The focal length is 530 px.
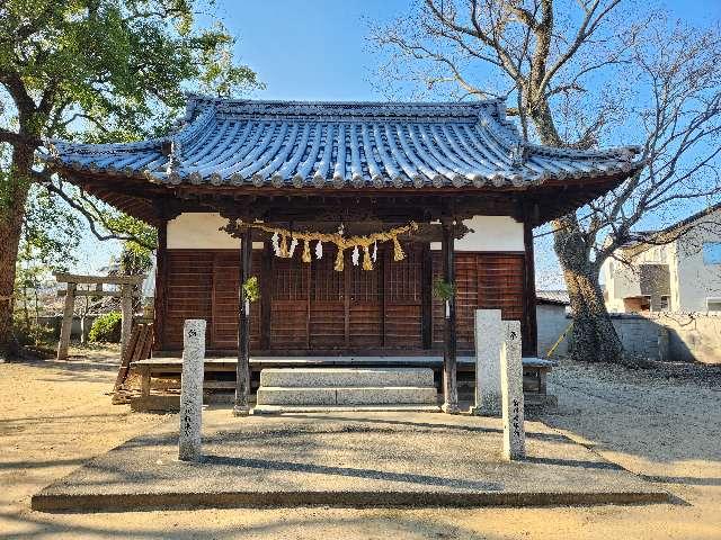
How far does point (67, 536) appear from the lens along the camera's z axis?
14.3ft

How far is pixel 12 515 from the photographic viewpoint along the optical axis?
4.78m

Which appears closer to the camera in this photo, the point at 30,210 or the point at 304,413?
the point at 304,413

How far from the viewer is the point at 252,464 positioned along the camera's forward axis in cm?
585

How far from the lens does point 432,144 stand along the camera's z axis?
1159 cm

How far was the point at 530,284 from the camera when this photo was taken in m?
10.3

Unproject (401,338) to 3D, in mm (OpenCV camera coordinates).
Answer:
(793, 1314, 10297)

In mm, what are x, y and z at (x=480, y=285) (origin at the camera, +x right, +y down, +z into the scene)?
(2338, 296, 10406)

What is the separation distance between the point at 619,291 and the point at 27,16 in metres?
41.2

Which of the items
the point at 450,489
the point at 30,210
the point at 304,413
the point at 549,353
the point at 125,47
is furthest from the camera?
the point at 549,353

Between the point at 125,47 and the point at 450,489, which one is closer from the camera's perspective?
the point at 450,489

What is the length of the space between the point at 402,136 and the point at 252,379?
6246 millimetres

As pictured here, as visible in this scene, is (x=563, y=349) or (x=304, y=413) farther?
(x=563, y=349)

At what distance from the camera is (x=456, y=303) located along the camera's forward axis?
10.4 meters

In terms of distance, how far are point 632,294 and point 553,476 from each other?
131 feet

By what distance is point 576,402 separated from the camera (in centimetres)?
1123

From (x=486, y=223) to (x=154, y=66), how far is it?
14.2 metres

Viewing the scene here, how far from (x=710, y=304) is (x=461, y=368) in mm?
29957

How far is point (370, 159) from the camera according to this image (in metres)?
10.1

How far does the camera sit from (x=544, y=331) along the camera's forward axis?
24938mm

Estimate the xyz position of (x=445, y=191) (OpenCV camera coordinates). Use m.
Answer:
(1.35, -1.24, 8.45)

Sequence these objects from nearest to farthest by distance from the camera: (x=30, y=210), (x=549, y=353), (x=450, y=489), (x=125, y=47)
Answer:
1. (x=450, y=489)
2. (x=125, y=47)
3. (x=30, y=210)
4. (x=549, y=353)

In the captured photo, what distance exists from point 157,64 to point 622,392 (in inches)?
701
